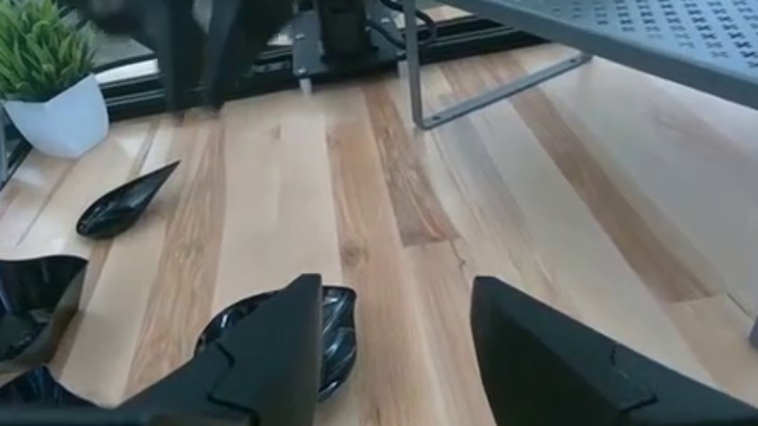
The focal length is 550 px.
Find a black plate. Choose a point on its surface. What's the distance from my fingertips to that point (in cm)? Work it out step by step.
Where the fingertips would meet: pixel (402, 298), depth ≈ 10.9 cm
Black plate: pixel (113, 215), depth ≈ 44.2 cm
Ahead = object depth − fingertip depth = 44.2 − 10.9 = 33.3 cm
Right of the fingertips ≈ -20.2 cm
Down from the fingertips ≈ -1.1 cm
Distance = √(ahead² + right² + down²) = √(33.3² + (-20.2)² + (-1.1)²) = 39.0 cm
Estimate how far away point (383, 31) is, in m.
0.610
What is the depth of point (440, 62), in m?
0.603
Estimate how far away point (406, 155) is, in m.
0.465
